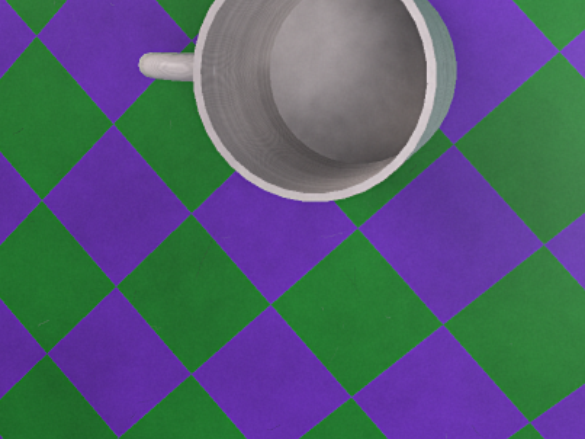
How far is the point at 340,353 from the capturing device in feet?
1.19

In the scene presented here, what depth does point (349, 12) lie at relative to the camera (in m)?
0.32

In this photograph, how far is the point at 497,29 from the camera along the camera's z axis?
0.31 meters

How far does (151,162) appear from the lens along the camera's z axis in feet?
1.21

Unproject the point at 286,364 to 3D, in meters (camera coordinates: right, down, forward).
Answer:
(-0.003, 0.070, 0.371)

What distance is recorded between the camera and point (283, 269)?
361mm

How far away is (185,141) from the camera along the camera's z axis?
0.36m

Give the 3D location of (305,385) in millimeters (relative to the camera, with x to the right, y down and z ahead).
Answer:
(7, 81, 370)

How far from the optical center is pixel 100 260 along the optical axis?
1.279ft

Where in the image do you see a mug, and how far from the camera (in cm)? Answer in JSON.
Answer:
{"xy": [317, 73], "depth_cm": 33.2}

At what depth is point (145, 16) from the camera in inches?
13.97
